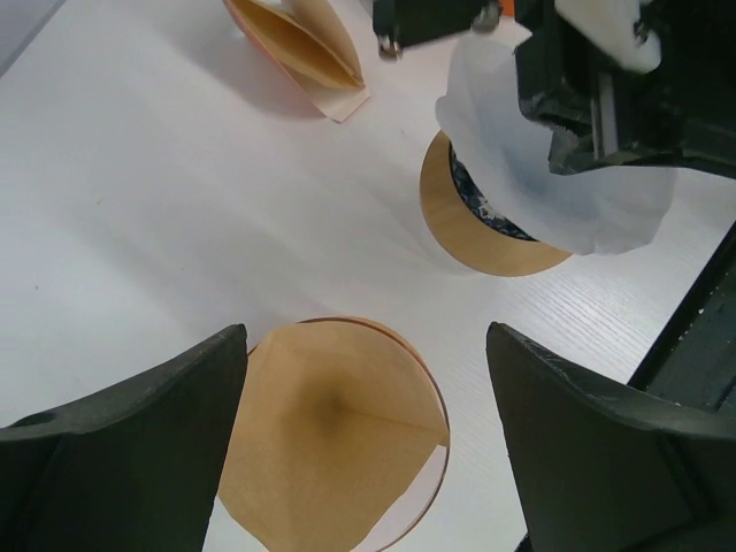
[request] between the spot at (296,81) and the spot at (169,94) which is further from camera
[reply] The spot at (169,94)
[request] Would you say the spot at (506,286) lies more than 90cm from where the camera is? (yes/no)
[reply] No
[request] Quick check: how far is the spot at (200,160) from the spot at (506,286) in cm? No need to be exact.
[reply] 33cm
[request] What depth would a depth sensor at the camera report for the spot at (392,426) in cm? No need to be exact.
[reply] 24cm
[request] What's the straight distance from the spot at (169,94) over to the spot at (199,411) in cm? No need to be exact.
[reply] 46cm
